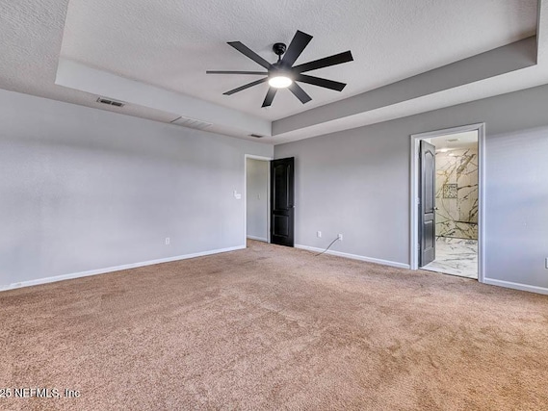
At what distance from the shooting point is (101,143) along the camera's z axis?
4.12 m

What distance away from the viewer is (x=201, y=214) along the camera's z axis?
5.30 m

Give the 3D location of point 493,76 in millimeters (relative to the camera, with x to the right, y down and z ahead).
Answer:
(2470, -1449, 2805)

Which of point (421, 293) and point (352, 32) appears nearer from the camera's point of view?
point (352, 32)

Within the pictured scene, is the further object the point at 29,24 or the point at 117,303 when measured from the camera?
the point at 117,303

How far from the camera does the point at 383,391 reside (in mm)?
1548

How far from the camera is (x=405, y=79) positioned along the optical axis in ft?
11.5

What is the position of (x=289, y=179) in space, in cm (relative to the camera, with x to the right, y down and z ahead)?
(38, -62, 616)

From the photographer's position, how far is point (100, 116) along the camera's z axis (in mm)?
4101

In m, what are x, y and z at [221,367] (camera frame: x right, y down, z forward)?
(-0.37, 1.13, 1.81)

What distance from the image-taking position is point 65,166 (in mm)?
3823

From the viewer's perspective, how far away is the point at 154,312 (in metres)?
2.69

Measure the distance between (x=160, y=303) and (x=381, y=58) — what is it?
381 centimetres

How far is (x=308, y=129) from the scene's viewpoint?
200 inches

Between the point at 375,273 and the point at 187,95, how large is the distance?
164 inches

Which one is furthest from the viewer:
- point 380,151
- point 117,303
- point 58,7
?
point 380,151

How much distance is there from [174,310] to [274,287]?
1226 mm

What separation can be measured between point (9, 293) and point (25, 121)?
86.6 inches

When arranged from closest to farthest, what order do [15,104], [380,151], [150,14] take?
1. [150,14]
2. [15,104]
3. [380,151]

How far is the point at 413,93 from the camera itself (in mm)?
3455

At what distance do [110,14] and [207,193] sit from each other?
335cm

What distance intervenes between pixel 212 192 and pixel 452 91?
4390 millimetres

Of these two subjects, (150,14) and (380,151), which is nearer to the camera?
(150,14)
